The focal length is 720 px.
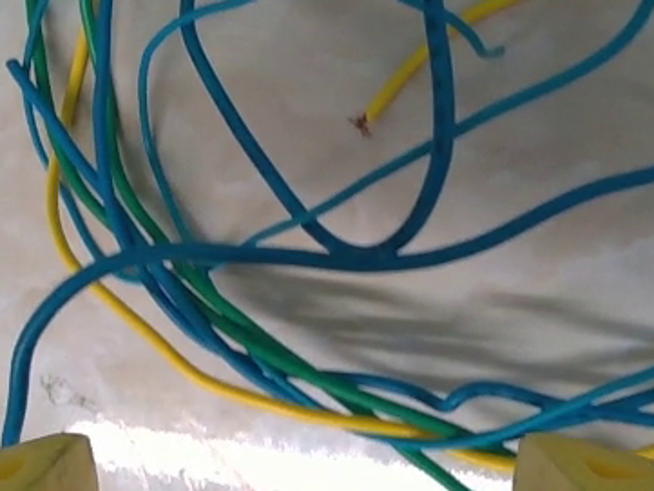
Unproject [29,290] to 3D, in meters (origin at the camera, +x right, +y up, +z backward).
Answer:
(-0.075, -0.011, -0.178)

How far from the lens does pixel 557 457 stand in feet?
0.276

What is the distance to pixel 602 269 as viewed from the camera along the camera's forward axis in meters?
0.145

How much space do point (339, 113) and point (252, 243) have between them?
35 mm

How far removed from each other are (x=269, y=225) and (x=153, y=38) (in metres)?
0.051

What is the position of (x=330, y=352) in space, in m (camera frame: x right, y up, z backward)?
(0.001, -0.024, -0.161)

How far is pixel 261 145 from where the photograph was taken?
0.158m

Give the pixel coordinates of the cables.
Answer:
(355, 250)

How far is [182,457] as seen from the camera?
0.574ft

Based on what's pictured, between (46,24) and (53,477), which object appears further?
(46,24)

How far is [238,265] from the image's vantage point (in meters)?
0.163

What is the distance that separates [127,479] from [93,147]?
0.083 m

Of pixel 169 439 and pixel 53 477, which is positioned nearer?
pixel 53 477

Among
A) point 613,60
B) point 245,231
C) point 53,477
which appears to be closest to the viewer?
point 53,477

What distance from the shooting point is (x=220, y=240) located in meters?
0.164

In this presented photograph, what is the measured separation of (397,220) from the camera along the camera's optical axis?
15.3cm

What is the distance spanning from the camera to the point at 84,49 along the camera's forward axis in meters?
0.163

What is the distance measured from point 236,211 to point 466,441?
2.71 inches
